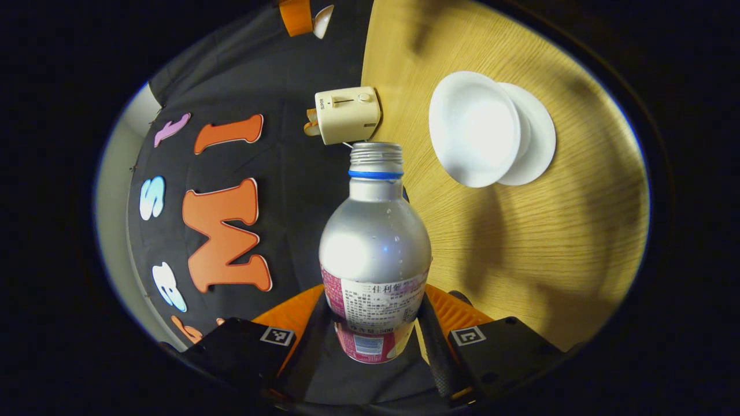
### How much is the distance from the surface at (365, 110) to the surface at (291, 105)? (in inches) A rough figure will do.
16 in.

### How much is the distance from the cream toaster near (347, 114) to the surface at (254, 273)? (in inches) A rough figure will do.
22 in.

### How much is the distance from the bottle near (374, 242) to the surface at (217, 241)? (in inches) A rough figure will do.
24 in.

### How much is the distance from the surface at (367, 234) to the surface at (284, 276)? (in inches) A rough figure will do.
23 in.

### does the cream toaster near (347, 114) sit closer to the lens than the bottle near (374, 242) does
No.

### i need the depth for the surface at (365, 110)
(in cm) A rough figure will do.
33 cm.

